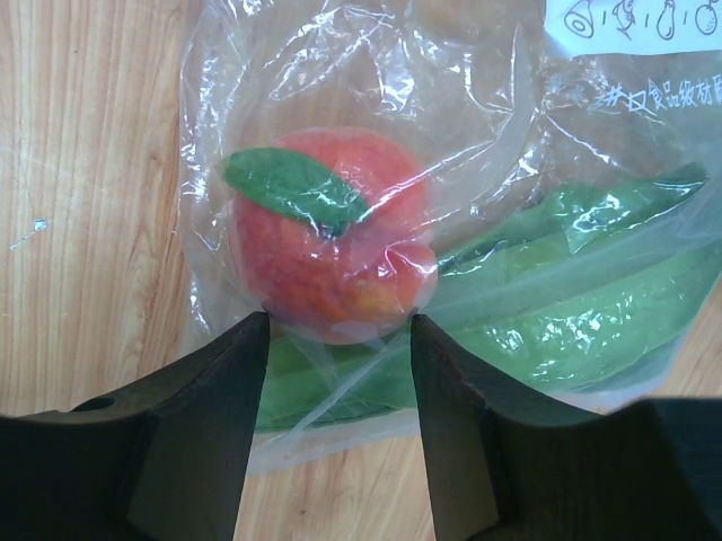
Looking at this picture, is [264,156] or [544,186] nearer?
[264,156]

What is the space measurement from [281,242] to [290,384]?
0.257 feet

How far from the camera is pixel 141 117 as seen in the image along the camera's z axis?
158 mm

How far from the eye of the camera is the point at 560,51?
19.9 centimetres

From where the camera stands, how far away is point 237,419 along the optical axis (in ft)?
0.363

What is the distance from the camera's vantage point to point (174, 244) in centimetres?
17.5

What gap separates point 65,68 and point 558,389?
0.249 metres

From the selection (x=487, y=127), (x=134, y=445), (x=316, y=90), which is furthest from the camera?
(x=487, y=127)

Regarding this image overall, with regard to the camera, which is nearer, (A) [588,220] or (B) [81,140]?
(B) [81,140]

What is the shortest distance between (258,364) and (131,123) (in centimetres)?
10.0

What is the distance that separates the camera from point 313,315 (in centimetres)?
13.5

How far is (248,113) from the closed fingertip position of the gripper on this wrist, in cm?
8.9

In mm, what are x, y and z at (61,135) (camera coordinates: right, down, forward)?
(-104, -46, 152)

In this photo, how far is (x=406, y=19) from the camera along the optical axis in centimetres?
17.8

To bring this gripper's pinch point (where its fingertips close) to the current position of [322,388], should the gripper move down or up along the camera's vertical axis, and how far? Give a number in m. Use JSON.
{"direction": "down", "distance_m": 0.032}

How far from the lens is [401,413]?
0.236 m

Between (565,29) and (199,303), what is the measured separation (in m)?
0.203

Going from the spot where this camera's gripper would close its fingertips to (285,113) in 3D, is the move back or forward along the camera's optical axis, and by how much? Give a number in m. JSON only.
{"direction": "forward", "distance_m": 0.025}

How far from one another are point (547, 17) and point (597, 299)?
5.34 inches

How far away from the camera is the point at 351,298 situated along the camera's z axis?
13.1cm

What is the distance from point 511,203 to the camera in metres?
0.213

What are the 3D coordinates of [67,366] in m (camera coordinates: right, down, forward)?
(-0.118, 0.040, 0.176)

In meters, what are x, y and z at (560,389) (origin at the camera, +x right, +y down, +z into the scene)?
(0.103, 0.062, 0.221)

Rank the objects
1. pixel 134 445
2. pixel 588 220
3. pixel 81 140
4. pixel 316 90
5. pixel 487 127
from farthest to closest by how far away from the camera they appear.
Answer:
1. pixel 588 220
2. pixel 487 127
3. pixel 316 90
4. pixel 81 140
5. pixel 134 445

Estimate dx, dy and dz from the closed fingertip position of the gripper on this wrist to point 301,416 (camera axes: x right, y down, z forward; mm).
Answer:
(-18, 46, 44)

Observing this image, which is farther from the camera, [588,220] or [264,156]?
[588,220]

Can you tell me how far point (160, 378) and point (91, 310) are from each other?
106 mm
